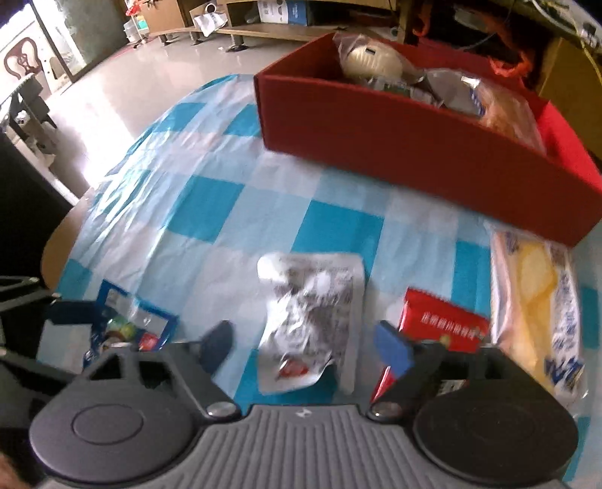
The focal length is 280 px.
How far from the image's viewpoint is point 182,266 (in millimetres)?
187

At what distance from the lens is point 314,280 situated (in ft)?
0.520

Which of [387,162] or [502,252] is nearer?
[502,252]

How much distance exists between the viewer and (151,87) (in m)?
0.906

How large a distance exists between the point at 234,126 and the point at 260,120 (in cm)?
7.3

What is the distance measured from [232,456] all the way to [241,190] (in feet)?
0.642

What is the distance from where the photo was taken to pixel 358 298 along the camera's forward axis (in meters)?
0.163

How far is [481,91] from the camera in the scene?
0.182 meters

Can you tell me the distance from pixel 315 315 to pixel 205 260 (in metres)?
0.093

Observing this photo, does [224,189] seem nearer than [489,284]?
No

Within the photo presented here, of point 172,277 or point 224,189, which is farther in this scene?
point 224,189

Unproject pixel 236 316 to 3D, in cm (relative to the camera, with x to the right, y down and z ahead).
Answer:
(-4.2, 3.4, 16.9)

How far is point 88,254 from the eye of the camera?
20.6 cm

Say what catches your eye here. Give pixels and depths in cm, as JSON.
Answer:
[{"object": "red packet", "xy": [440, 327], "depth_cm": 14.4}, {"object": "crumpled silver packet", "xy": [310, 312], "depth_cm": 13.9}, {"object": "red box", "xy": [395, 151], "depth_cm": 17.1}, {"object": "yellow bread bag", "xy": [534, 301], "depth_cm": 13.3}]

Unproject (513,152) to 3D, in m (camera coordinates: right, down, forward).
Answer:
(0.130, -0.068, 0.128)

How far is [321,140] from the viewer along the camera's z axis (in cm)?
18.8

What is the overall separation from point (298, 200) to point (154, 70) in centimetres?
141.2

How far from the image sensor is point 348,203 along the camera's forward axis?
19.7cm
